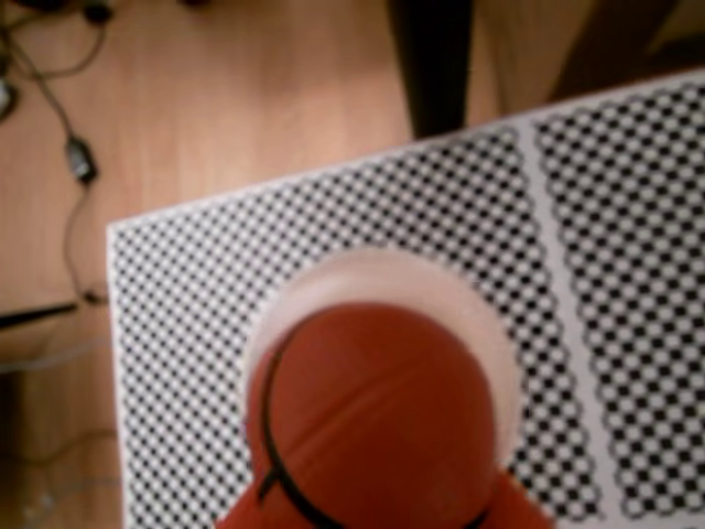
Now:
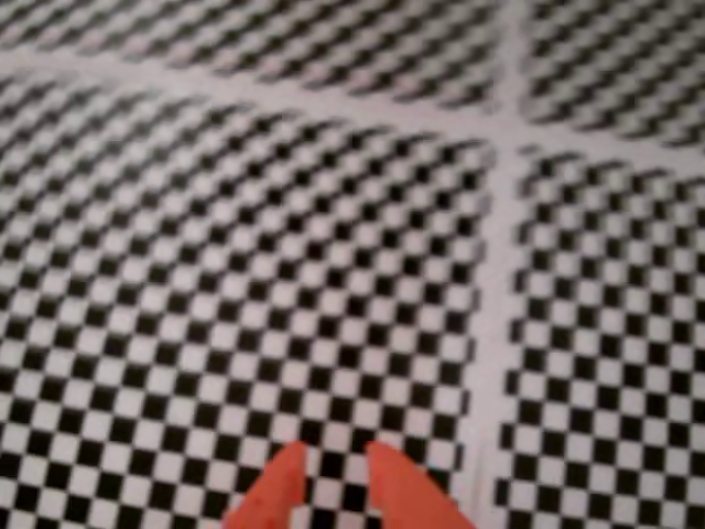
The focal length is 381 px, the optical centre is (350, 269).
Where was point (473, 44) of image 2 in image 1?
[581, 473]
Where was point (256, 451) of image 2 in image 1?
out of view
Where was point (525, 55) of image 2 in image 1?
[615, 470]
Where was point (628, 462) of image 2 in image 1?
out of view
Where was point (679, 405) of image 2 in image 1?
out of view
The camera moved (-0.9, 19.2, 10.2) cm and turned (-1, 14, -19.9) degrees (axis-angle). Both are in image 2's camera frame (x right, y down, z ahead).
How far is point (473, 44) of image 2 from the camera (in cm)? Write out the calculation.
In image 1: (581, 473)
Lens distortion: small
Corrected for the turn = (581, 473) rotated by (1, -14, 19.9) degrees = (397, 493)
Parallax in y = 493 - 44 = 449 px
Pixels from centre = 493 - 269 = 224 px
Depth = (focal length * move down - pixels from centre * move ahead) / parallax = (381 * 19.2 - 224 * 10.2) / 449 = (7315.2 - 2284.8) / 449 = 5030.4 / 449 = 11.2 cm
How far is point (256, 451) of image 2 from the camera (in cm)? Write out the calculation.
In image 1: out of view, so can't triangulate
Depth ≈ 9.4 cm
